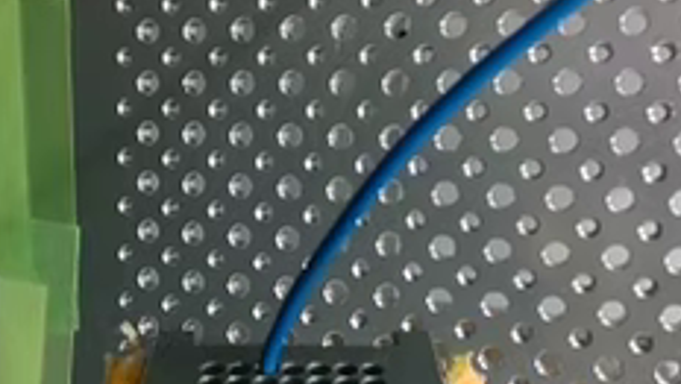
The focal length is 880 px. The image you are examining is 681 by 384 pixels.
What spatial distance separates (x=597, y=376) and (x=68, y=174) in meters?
0.224

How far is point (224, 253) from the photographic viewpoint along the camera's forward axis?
1.154ft

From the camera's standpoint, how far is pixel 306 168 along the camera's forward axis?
0.342 meters

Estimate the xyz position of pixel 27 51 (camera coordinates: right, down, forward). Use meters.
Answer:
(-0.130, -0.059, 0.367)

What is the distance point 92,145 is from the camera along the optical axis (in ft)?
1.191

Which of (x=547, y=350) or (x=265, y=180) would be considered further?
(x=265, y=180)

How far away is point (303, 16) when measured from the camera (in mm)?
339

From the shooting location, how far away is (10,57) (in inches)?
14.53

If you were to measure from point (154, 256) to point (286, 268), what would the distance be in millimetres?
57

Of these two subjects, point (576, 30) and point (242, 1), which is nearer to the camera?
point (576, 30)

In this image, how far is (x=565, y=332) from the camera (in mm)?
324

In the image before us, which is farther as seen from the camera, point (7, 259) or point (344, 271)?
point (7, 259)

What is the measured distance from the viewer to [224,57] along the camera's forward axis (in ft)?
1.149

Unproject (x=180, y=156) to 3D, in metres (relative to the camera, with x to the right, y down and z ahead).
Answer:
(-0.064, -0.014, 0.354)

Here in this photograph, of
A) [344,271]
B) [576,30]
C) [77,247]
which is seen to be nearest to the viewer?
[576,30]

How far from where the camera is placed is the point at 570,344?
323 millimetres

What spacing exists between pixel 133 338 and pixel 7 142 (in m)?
0.100

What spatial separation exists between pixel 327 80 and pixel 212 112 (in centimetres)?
4.8

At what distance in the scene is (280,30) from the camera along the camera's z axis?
13.45 inches

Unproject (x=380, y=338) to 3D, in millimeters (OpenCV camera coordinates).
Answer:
(15, 56, 334)

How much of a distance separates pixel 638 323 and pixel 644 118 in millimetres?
72

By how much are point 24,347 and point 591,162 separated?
24.6 cm

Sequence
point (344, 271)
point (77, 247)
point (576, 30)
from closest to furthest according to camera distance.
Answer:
point (576, 30) → point (344, 271) → point (77, 247)
